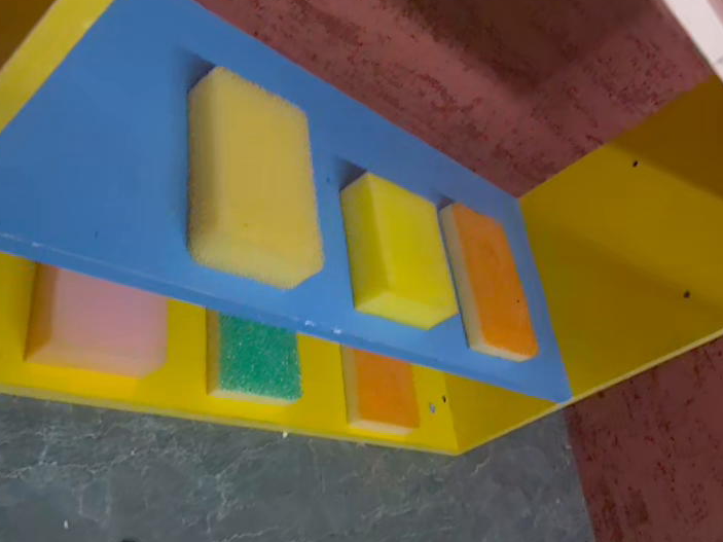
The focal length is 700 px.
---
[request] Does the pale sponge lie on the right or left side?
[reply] left
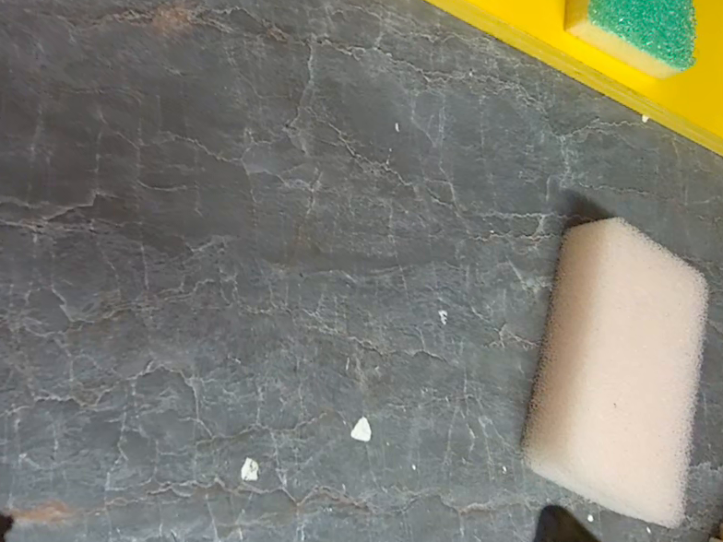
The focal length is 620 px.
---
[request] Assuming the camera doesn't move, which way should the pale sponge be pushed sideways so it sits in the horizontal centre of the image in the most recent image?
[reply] left
